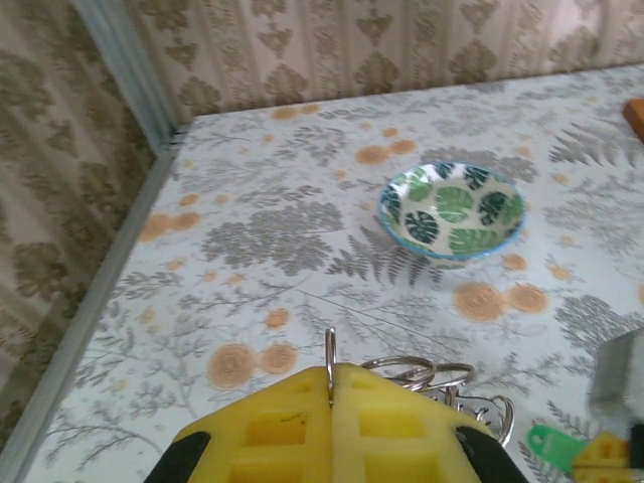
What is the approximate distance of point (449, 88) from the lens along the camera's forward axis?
0.586 metres

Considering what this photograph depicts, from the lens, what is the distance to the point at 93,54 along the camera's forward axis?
20.51 inches

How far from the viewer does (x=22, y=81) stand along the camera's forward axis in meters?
0.411

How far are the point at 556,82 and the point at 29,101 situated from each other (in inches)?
26.33

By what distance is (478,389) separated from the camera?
287 millimetres

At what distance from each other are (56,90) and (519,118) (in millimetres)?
573

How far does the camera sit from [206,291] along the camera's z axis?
387mm

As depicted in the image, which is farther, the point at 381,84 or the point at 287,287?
the point at 381,84

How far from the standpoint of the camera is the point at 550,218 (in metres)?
0.386

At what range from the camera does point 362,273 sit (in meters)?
0.375

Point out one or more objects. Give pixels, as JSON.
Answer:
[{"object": "keyring", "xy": [329, 350]}]

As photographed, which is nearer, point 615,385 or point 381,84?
point 615,385

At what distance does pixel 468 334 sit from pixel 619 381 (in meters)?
0.161

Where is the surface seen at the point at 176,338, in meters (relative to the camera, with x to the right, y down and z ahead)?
(-0.135, 0.088, 0.354)

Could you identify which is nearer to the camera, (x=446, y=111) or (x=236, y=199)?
(x=236, y=199)

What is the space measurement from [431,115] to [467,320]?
0.326m

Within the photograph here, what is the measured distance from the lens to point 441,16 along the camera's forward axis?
53.4cm

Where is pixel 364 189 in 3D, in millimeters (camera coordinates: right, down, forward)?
(46, -61, 456)
